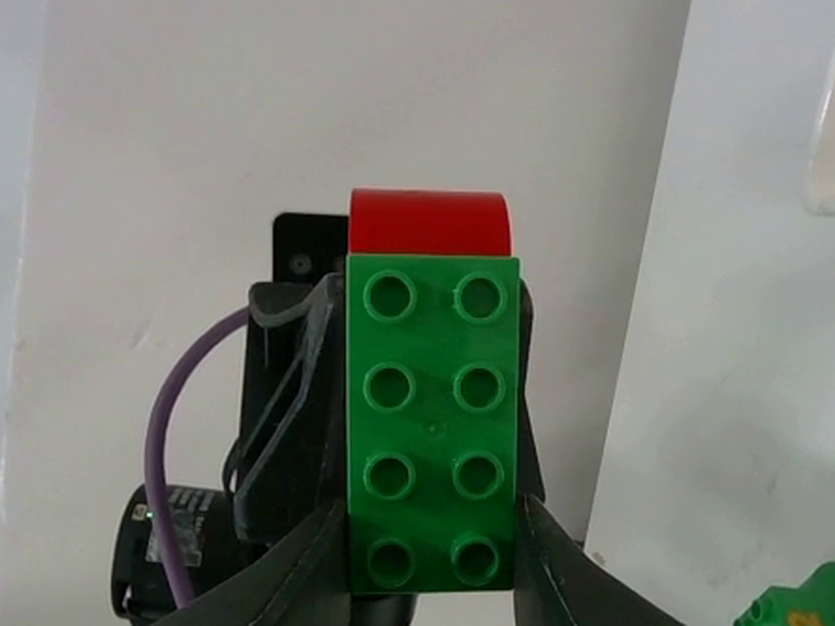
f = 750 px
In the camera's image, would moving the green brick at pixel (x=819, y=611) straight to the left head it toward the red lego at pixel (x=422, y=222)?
yes
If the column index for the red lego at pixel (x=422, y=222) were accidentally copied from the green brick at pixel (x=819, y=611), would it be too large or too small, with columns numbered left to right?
too large
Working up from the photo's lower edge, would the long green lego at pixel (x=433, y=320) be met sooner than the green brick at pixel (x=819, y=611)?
no
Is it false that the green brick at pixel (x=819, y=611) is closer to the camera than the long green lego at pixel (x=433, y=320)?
yes
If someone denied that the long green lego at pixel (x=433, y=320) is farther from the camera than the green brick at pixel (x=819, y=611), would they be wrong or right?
right
